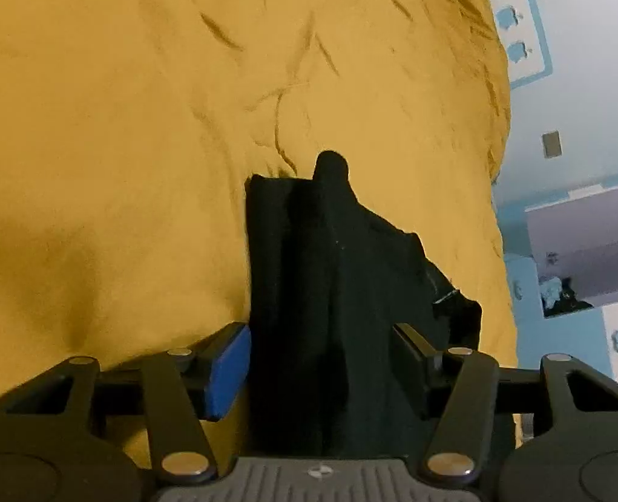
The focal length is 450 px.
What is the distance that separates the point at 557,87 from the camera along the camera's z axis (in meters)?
1.83

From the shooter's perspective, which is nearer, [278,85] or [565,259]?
[278,85]

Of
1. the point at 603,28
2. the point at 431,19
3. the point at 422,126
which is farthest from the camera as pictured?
the point at 603,28

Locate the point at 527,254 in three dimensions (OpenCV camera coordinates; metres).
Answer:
(1.149, 0.028, 2.197)

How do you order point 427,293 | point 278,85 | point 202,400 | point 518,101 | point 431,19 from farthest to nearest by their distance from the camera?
point 518,101, point 431,19, point 427,293, point 278,85, point 202,400

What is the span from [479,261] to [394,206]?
0.45 metres

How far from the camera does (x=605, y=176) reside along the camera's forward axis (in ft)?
7.02

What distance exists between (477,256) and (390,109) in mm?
417

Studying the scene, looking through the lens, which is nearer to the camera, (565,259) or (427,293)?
(427,293)

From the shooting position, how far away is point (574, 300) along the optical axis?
2064mm

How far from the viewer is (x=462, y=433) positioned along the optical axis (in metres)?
0.07

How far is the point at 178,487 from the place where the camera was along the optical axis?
0.197ft

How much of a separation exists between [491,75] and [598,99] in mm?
805

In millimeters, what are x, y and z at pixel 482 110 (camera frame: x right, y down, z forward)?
(613, -491, 1469)

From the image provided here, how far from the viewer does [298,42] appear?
251 mm

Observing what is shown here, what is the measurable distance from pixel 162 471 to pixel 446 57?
4.414 feet

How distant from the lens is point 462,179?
2.752 ft

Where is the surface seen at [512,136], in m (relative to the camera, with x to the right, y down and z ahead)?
(1.040, -0.574, 2.103)

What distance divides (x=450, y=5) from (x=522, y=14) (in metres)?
0.55

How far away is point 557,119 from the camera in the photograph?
1.97 m

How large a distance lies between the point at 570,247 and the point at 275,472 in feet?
7.95

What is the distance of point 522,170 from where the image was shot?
7.399ft

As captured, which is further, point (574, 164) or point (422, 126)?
point (574, 164)
